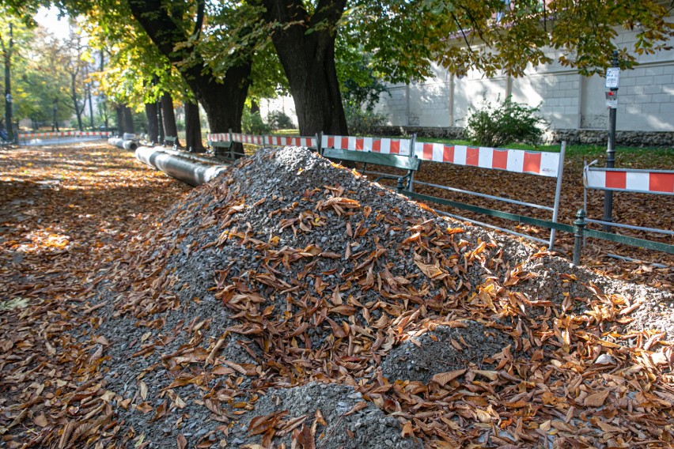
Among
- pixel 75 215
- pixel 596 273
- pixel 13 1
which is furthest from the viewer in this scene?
pixel 13 1

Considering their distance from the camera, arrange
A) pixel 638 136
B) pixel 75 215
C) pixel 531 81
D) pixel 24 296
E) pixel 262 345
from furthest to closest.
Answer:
pixel 531 81 > pixel 638 136 > pixel 75 215 > pixel 24 296 > pixel 262 345

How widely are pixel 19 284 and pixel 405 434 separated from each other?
5.01m

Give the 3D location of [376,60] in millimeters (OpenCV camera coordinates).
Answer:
(1010, -4149, 13195)

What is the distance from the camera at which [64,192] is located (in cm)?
1198

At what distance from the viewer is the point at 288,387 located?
11.0ft

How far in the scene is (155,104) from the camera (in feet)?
86.9

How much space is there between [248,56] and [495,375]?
40.3 ft

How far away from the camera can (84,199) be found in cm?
1124

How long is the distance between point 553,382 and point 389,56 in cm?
1003

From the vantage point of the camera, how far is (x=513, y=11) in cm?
988

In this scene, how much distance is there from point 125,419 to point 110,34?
1462 centimetres

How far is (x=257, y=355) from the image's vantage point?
3695mm

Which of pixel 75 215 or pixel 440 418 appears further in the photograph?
pixel 75 215

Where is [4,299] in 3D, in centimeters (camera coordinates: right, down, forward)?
(-347, 79, 545)

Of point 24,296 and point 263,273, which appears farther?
point 24,296

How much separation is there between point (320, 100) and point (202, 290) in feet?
25.3

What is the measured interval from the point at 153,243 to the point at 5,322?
1593 millimetres

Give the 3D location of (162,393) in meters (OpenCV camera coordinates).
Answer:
(-1.13, 1.09, 3.38)

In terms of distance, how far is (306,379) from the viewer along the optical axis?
3.50m

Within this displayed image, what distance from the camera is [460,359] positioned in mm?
3516

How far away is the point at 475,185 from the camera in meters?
10.5

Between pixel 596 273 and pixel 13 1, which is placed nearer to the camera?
pixel 596 273
